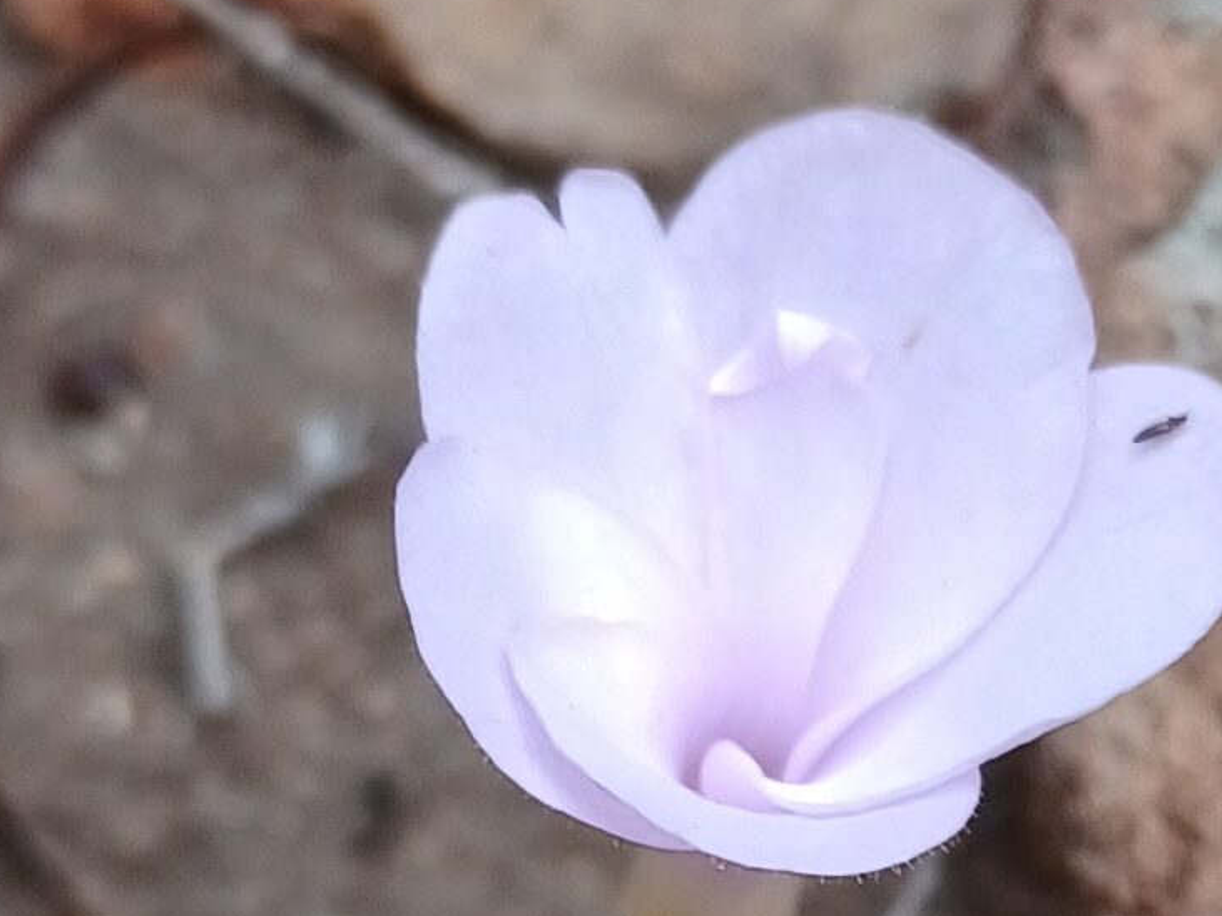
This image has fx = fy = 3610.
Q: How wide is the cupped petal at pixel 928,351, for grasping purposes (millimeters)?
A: 15 mm
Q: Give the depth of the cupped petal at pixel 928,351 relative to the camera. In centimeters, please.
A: 13.8 cm
